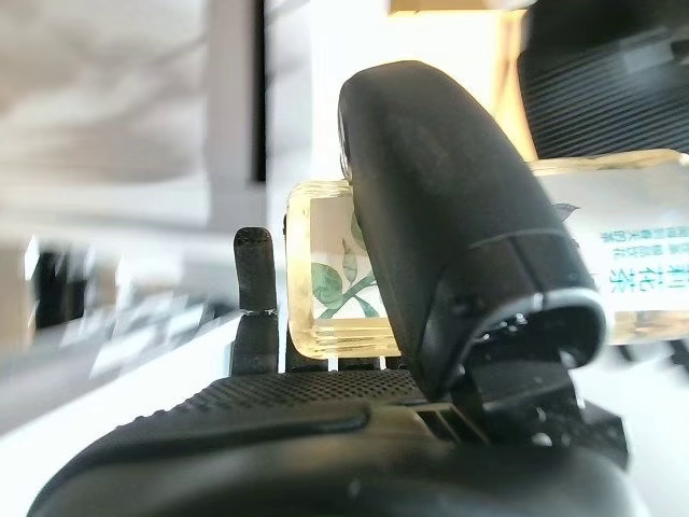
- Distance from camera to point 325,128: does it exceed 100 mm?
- yes
